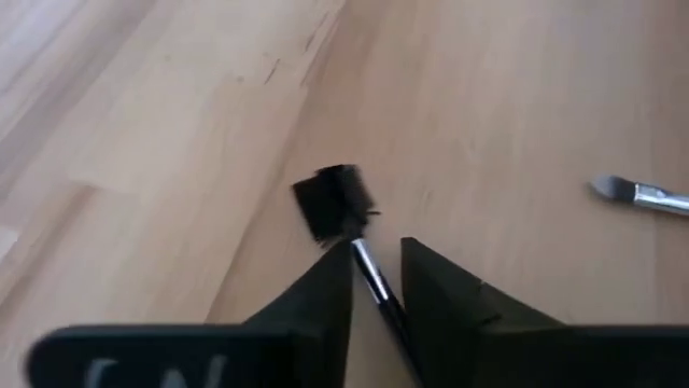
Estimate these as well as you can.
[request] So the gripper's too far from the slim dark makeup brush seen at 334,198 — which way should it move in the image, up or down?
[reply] up
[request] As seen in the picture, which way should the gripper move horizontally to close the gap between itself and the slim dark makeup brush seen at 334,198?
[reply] left
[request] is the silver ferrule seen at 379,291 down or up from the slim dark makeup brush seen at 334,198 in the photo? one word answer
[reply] down
